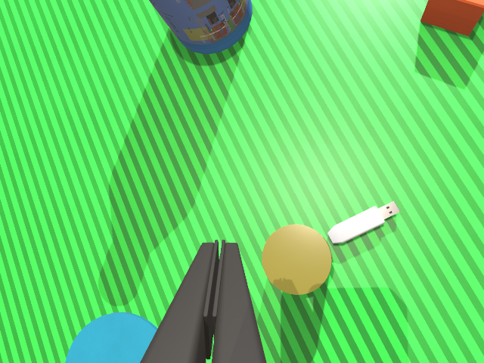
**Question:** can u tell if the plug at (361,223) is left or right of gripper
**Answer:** Right.

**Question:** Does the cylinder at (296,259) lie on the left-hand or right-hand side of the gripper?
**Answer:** Right.

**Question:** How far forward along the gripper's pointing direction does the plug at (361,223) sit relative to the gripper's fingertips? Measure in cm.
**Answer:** 11.9cm.

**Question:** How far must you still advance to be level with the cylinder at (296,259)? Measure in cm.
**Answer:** 8.9cm.

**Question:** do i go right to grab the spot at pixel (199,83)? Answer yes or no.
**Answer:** No.

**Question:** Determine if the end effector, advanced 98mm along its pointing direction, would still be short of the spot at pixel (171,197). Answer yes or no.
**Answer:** Yes.

